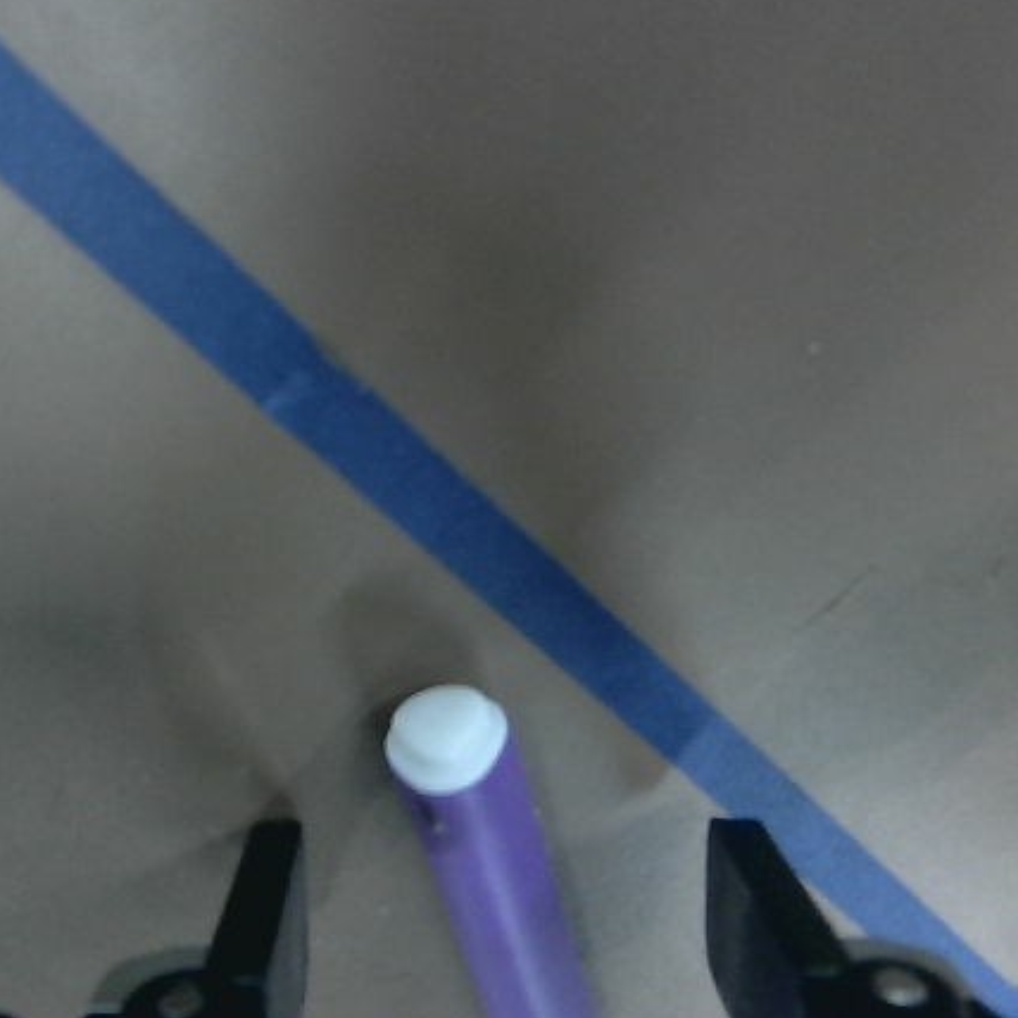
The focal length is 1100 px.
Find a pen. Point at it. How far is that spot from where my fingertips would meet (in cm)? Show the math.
Where the fingertips would meet: pixel (503, 878), depth ~ 16.0 cm
Pen: pixel (486, 862), depth ~ 13.7 cm
Forward = object depth - fingertip depth = 13.7 - 16.0 = -2.3 cm
Right of the fingertips ~ -0.4 cm
Down from the fingertips ~ -1.0 cm
Total distance = sqrt(forward**2 + right**2 + down**2) = sqrt((-2.3)**2 + (-0.4)**2 + (-1.0)**2) = 2.5 cm
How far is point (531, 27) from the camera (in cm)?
10.5
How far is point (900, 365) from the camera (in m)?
0.13
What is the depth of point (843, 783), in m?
0.16
